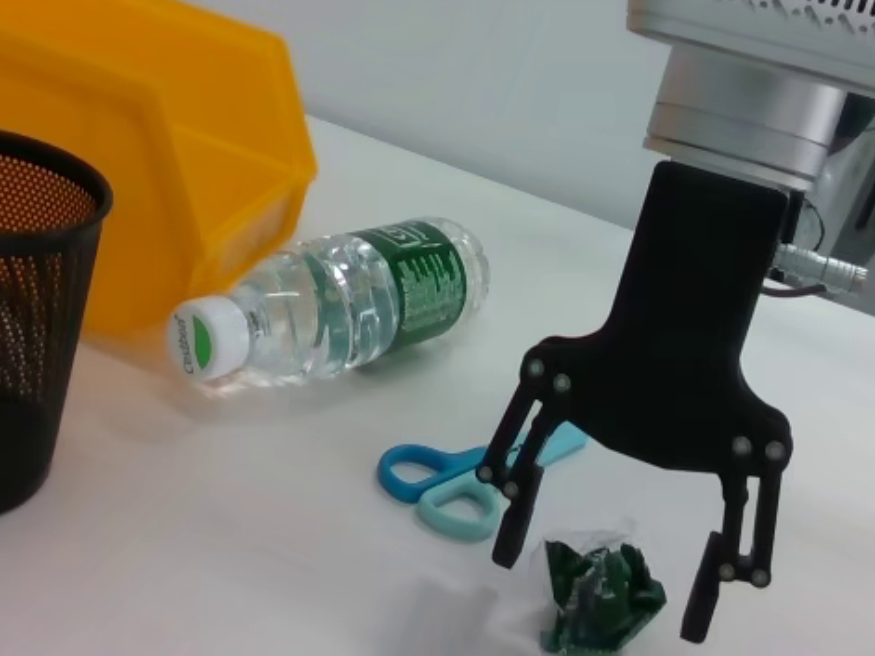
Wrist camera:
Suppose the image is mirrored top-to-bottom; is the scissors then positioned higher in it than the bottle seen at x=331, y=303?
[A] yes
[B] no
A
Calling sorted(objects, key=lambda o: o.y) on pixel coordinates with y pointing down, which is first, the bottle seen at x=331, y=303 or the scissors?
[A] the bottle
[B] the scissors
A
